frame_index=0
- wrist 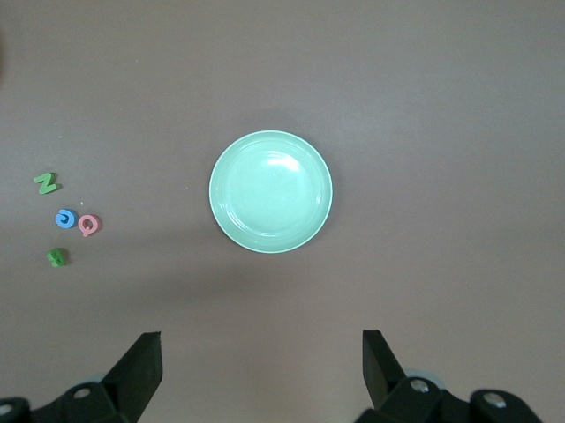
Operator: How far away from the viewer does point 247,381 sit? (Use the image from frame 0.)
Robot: 24 inches
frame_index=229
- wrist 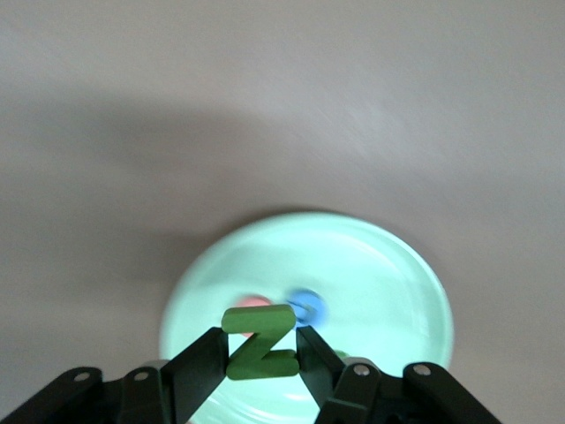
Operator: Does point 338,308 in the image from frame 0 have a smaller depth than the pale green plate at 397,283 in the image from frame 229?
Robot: No
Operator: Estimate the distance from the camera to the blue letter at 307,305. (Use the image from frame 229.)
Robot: 10 inches
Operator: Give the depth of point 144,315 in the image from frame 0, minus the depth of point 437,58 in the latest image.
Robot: 15 inches
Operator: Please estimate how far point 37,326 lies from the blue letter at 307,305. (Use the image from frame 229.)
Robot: 8 inches
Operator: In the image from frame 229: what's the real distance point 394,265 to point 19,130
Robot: 10 inches
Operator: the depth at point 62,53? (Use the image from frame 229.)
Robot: 8 inches
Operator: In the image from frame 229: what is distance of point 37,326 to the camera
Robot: 9 inches
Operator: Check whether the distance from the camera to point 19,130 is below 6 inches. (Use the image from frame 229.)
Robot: No
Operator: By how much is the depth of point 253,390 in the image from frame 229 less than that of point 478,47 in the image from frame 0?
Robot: 11 inches
